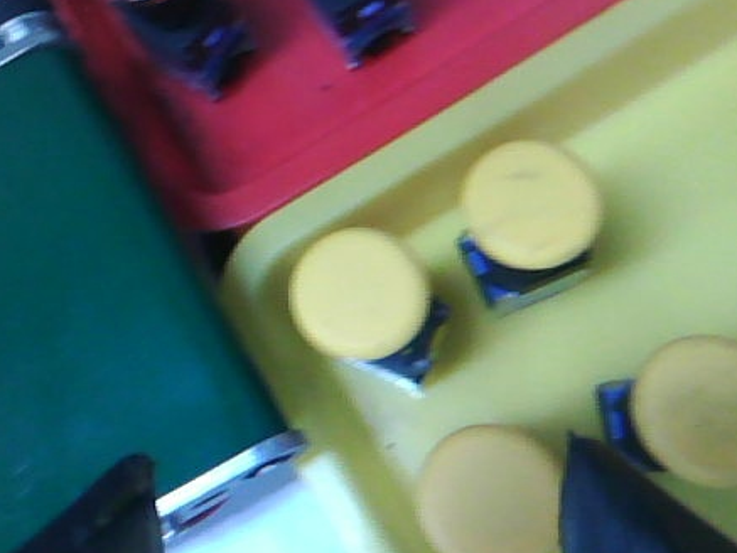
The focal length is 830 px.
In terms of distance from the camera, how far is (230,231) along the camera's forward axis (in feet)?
0.98

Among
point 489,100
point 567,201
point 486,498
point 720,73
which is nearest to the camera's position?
point 486,498

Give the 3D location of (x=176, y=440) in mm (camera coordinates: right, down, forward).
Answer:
(-54, 46, 233)

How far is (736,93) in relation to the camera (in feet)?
1.02

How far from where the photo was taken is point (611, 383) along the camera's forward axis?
0.917 feet

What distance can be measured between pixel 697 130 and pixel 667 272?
55 millimetres

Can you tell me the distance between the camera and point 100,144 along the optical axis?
10.30 inches

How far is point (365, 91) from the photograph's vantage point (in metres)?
0.33

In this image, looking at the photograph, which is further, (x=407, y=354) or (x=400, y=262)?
(x=407, y=354)

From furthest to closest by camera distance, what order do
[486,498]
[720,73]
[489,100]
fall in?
[720,73] > [489,100] > [486,498]

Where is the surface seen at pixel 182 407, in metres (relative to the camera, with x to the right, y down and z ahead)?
(-0.053, 0.037, 0.235)

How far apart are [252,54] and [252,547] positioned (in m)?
0.19

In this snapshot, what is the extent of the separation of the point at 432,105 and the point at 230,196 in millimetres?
78

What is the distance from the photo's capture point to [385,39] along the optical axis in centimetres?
32.7

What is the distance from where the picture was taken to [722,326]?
0.29m

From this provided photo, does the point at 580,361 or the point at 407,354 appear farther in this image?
the point at 580,361

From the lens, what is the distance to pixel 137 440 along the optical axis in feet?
0.77

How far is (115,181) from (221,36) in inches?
3.27

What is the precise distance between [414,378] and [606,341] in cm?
7.1

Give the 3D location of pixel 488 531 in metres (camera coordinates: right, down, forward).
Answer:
(0.030, 0.064, 0.209)

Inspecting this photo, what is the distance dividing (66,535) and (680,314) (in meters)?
0.25

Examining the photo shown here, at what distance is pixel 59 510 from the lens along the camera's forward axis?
0.23 meters

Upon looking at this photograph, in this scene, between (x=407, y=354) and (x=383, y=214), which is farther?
(x=383, y=214)
